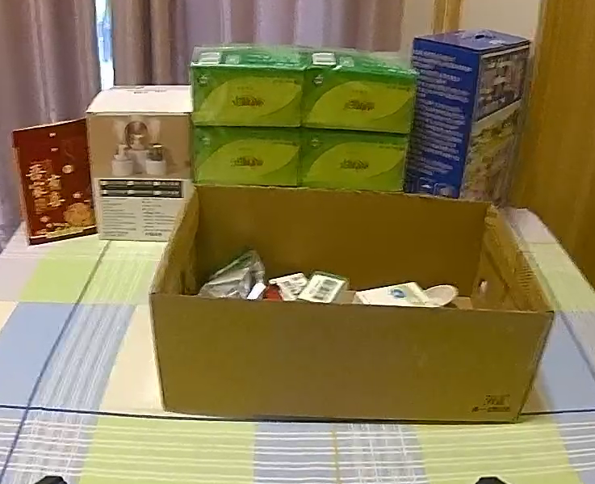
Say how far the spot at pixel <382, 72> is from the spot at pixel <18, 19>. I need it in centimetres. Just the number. 128.1
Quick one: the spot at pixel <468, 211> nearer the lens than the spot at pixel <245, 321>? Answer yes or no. No
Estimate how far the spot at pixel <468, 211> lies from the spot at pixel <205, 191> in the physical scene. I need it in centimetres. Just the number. 29.3
